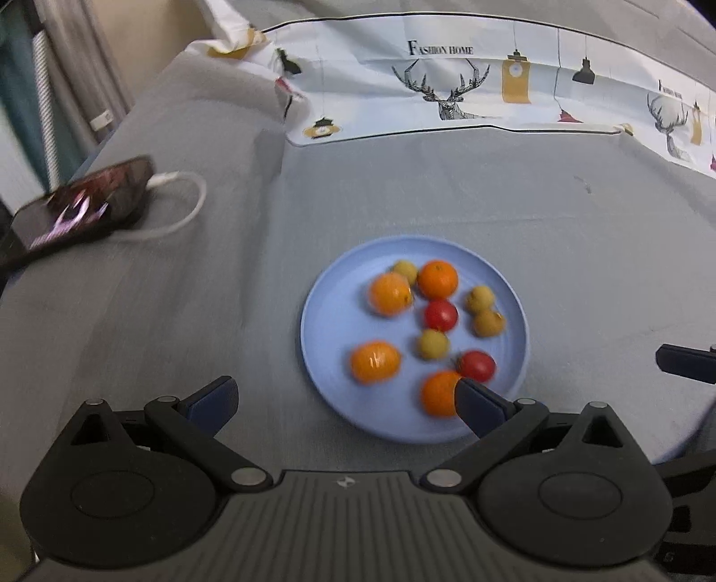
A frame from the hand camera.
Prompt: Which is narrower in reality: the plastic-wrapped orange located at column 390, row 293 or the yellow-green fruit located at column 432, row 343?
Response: yellow-green fruit

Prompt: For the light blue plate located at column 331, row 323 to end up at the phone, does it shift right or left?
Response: left

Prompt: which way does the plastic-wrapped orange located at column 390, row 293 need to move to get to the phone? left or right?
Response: left

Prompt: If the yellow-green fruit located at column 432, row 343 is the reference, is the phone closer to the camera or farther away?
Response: closer

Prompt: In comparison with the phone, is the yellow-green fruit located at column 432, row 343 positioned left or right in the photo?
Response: right

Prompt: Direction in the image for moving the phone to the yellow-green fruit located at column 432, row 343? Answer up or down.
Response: down

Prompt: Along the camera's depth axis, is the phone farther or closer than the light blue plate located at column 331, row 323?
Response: closer

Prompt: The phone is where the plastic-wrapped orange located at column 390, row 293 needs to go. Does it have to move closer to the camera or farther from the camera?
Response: closer

